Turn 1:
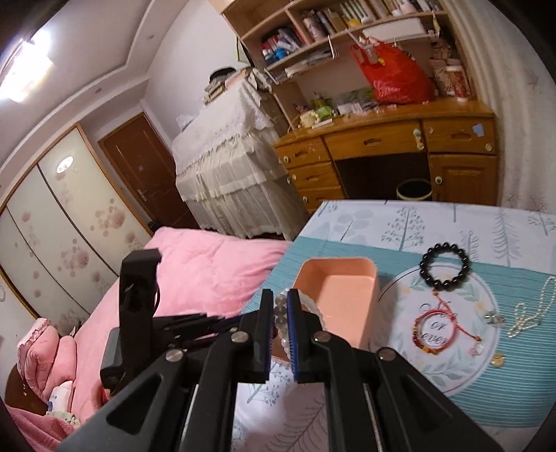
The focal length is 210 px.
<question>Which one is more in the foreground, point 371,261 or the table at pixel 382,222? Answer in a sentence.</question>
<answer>From the camera's viewpoint, the closer of point 371,261 and the table at pixel 382,222 is point 371,261.</answer>
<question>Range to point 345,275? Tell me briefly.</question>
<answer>The camera sees point 345,275 at a depth of 0.344 m.</answer>
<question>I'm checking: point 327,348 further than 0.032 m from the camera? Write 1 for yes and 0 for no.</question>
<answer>1</answer>
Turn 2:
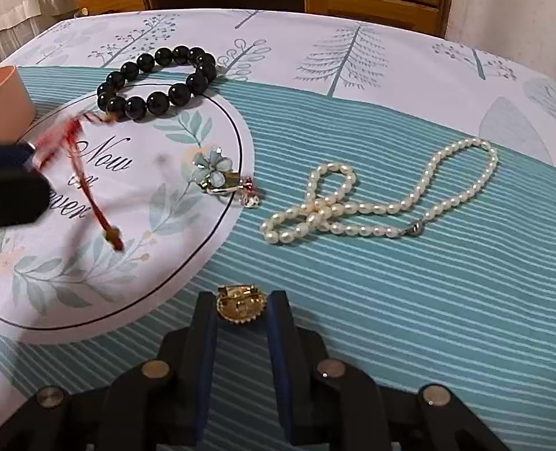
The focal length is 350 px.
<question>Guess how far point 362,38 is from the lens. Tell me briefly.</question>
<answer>Point 362,38 sits 0.270 m from the camera.</answer>
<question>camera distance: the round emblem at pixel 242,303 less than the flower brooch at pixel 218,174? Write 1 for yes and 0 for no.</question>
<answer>1</answer>
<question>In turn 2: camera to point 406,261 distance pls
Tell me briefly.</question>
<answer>Along the camera's viewing axis, point 406,261 is 0.145 m out.</answer>
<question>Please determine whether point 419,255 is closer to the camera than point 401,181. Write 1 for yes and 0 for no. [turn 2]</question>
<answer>1</answer>
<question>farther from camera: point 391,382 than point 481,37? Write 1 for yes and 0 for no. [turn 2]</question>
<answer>0</answer>
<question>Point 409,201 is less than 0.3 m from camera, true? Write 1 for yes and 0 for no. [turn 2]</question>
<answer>1</answer>
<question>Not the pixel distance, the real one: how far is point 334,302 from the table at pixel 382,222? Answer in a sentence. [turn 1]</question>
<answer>A straight line from point 334,302 to the table at pixel 382,222 would be 0.196 m long.</answer>
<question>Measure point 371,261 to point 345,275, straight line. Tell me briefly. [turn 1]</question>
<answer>As the crow flies, point 371,261 to point 345,275 is 0.067 m.</answer>
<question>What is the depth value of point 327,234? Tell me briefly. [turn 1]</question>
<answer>Point 327,234 is at a depth of 0.454 m.</answer>
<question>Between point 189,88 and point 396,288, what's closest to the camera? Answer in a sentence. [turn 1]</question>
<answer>Of point 396,288 and point 189,88, the one nearer the lens is point 396,288.</answer>
